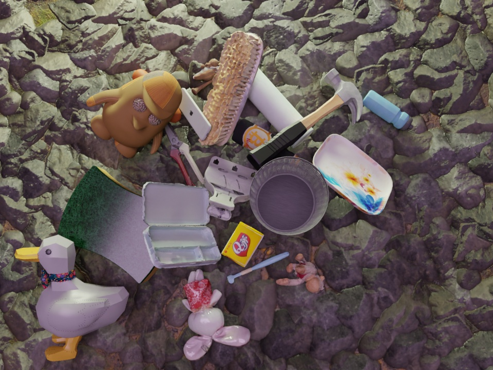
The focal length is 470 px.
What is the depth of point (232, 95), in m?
1.044
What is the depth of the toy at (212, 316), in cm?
106.2
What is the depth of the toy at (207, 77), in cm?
113.9
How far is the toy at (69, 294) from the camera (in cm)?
104.4
